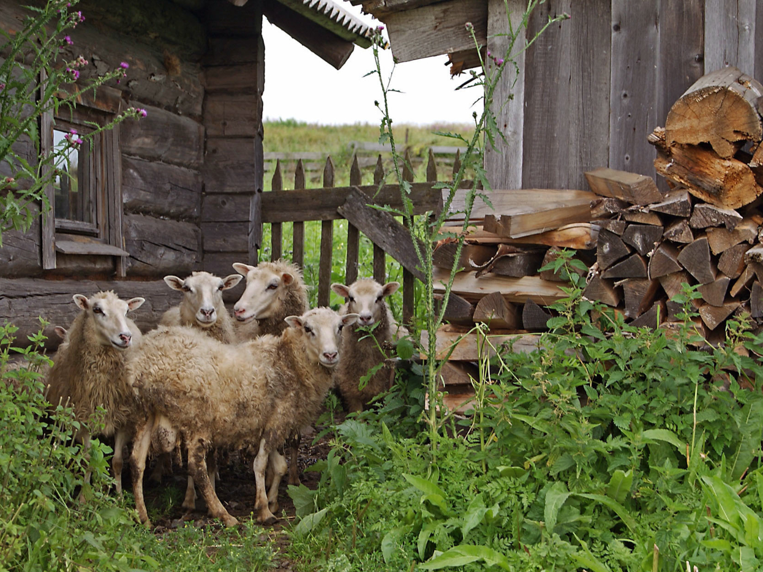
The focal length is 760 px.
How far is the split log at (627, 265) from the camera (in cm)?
418.4
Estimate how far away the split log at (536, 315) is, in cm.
466.0
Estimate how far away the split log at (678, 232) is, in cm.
401.6
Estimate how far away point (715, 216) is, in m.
3.94
